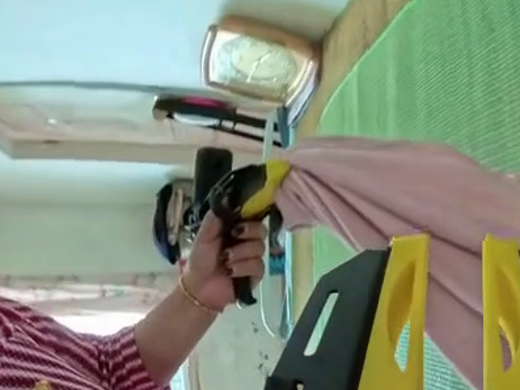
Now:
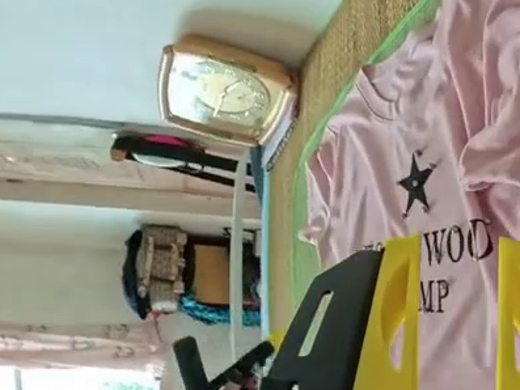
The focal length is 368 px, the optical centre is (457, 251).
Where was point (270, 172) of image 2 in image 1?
[295, 129]
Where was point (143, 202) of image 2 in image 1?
[175, 157]
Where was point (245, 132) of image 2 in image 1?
[273, 95]
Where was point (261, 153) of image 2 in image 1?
[287, 113]
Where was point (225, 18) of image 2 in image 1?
[261, 5]
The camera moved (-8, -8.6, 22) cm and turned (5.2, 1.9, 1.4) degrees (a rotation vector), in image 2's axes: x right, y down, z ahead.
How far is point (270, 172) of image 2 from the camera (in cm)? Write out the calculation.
Same point in image 1: (295, 129)
Lens distortion: too large to triangulate
Depth ≈ 95.9 cm
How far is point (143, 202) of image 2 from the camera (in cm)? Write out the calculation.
Same point in image 1: (175, 157)
Lens distortion: too large to triangulate
Depth ≈ 147.4 cm
